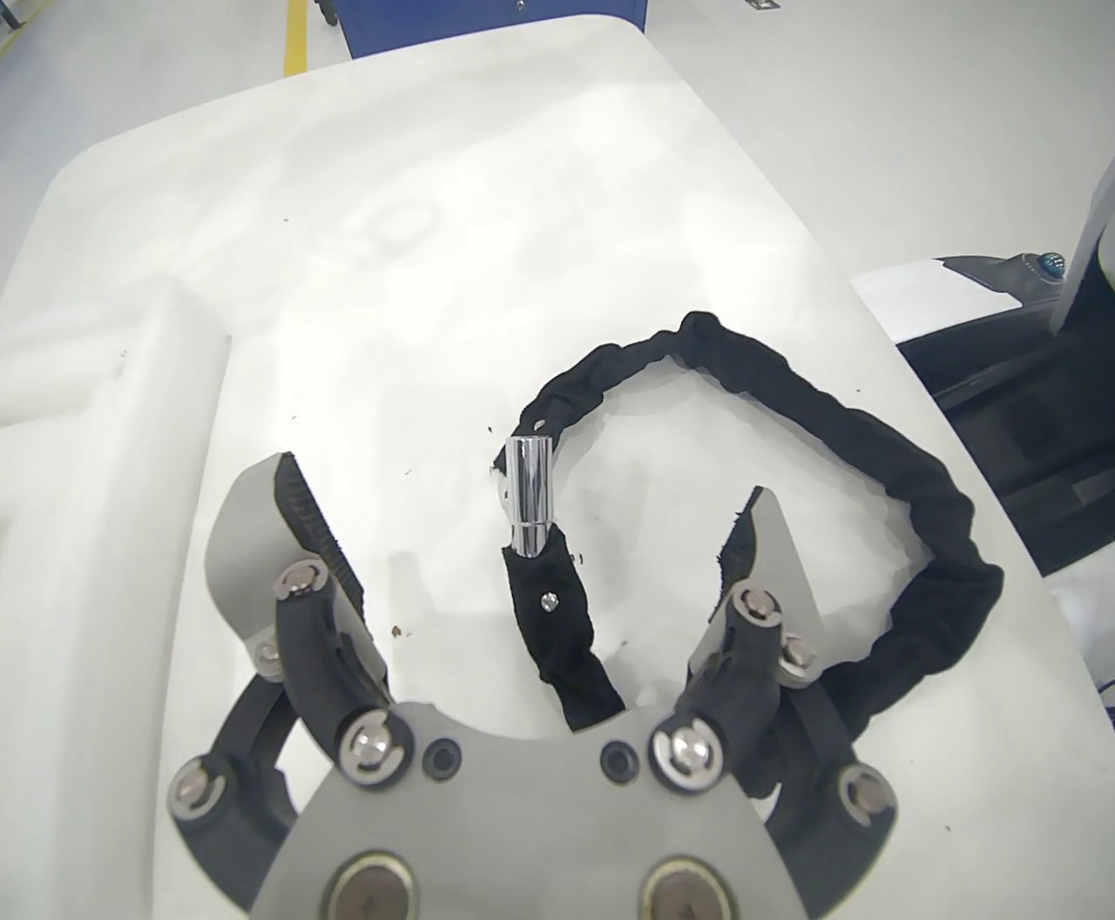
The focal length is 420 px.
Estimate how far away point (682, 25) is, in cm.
163.3
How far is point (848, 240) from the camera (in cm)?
115.0
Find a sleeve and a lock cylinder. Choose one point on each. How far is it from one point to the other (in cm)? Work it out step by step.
Sleeve: pixel (873, 453), depth ≈ 17.7 cm
Lock cylinder: pixel (527, 503), depth ≈ 16.3 cm
Difference across the image ≈ 15.3 cm
Depth difference = 17.7 − 16.3 = 1.4 cm
Straight-line distance = √(difference across the image² + depth difference²) = √(15.3² + 1.4²) = 15.4 cm
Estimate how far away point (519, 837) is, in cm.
5.0
